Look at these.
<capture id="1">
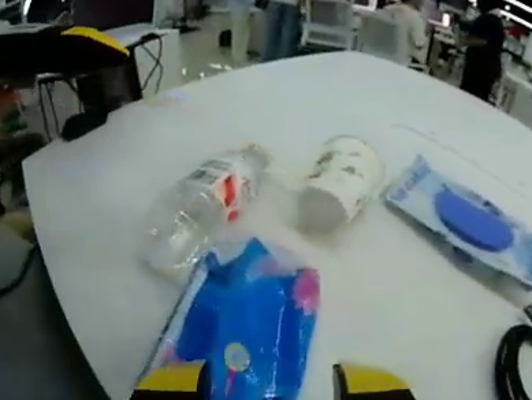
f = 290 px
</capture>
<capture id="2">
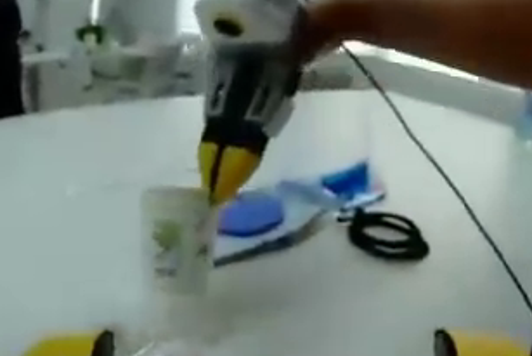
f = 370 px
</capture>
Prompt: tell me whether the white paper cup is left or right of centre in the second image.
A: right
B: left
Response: B

